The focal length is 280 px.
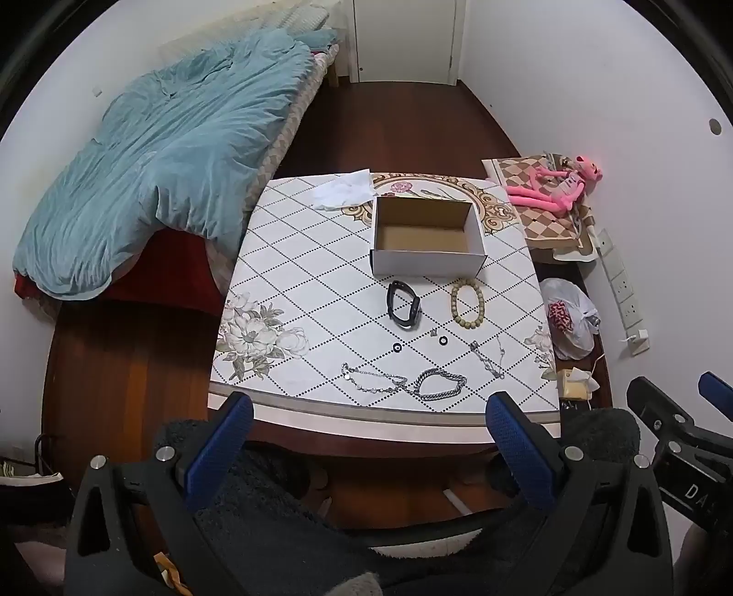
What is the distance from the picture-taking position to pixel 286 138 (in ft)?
2.42

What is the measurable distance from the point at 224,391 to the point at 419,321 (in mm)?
331

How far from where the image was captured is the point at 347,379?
402 mm

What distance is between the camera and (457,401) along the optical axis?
0.38 meters

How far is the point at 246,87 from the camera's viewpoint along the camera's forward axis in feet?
2.15

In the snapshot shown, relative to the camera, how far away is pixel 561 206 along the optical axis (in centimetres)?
79.9

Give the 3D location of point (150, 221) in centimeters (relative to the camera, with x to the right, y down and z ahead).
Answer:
(-44.8, -18.6, 43.0)

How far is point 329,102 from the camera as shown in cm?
166.8

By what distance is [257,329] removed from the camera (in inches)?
17.26

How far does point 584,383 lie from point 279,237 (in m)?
0.97

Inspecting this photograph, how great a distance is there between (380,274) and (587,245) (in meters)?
0.85

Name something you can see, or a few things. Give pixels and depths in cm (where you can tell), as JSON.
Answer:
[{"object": "black wristband", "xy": [403, 305], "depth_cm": 44.9}, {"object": "wooden bead bracelet", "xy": [467, 303]}, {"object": "open cardboard box", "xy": [429, 236], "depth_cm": 50.5}, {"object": "thick silver chain bracelet", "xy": [440, 385]}, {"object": "pink plush toy", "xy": [559, 184], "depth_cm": 79.4}, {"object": "patterned table", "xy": [293, 294], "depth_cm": 46.4}]

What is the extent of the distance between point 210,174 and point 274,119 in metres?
0.33

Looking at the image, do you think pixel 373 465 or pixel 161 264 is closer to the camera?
pixel 161 264

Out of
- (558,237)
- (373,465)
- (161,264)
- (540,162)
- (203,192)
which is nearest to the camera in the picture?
(203,192)

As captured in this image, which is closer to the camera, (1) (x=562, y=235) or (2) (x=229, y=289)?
(2) (x=229, y=289)

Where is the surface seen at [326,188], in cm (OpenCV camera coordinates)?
(-9.1, -26.7, 56.6)

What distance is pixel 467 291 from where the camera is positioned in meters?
0.46
